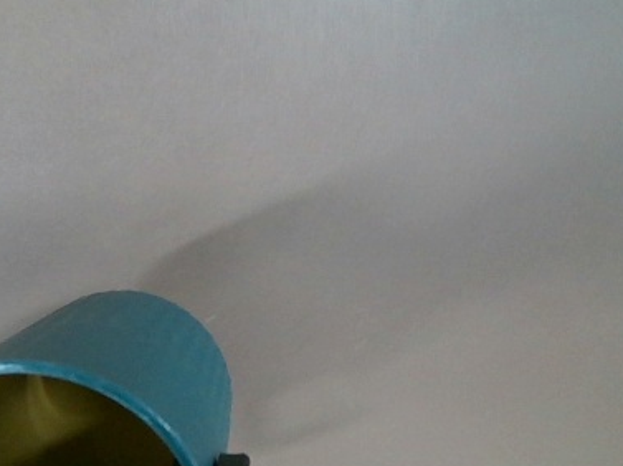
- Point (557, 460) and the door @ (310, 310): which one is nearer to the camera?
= Not in view
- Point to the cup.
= (109, 387)
